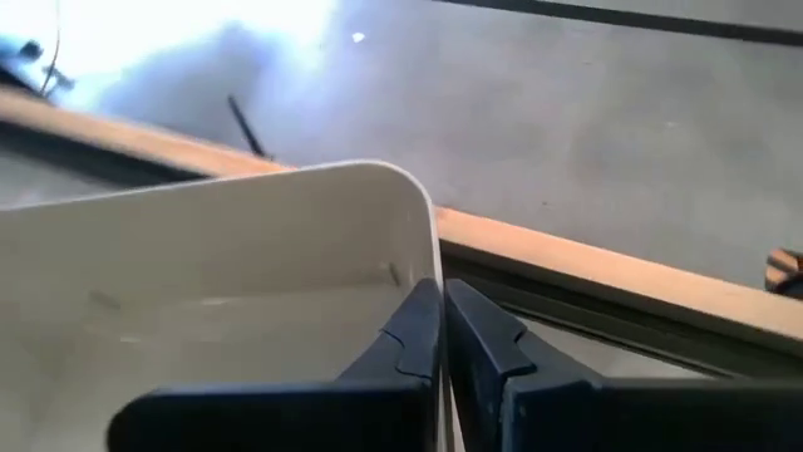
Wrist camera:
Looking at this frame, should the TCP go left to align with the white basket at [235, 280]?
yes
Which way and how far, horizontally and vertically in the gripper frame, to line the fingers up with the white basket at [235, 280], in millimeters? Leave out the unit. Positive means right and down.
-92, 34
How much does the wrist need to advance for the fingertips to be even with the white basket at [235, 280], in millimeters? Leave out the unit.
72
